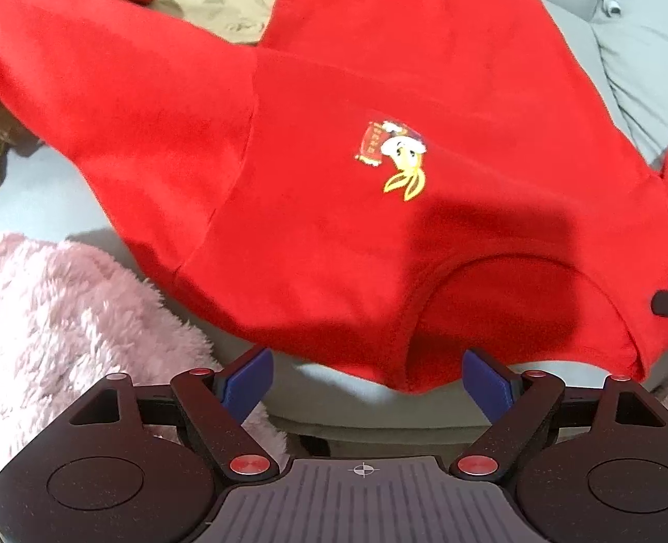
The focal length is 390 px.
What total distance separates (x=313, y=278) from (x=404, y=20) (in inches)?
12.09

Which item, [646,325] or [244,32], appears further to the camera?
[244,32]

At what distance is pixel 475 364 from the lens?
11.8 cm

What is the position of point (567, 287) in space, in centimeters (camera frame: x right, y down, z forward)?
(13.8, 1.0, 20.0)

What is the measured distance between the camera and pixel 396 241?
196 mm

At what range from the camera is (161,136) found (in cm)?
17.8

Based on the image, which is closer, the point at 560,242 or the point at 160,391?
the point at 160,391

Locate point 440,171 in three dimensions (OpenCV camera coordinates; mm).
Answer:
(63, -60, 219)

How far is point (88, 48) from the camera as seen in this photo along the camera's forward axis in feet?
0.527

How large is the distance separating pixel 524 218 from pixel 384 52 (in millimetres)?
198

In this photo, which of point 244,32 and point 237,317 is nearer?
point 237,317

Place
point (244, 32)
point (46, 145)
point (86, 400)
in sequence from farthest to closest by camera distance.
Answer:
point (244, 32) → point (46, 145) → point (86, 400)

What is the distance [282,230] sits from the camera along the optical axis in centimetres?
18.8

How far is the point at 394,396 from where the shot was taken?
0.630 feet

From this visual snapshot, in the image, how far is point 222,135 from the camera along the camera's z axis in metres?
0.192

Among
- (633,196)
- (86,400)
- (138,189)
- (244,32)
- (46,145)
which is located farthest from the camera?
(244,32)

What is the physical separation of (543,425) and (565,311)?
0.503 feet

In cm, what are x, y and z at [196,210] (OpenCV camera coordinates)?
(-6.9, -3.0, 18.2)

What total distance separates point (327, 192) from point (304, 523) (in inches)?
6.70

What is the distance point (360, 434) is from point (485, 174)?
0.173m

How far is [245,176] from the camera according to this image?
0.191m

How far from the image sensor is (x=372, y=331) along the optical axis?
0.182m

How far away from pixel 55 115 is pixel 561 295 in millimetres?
302
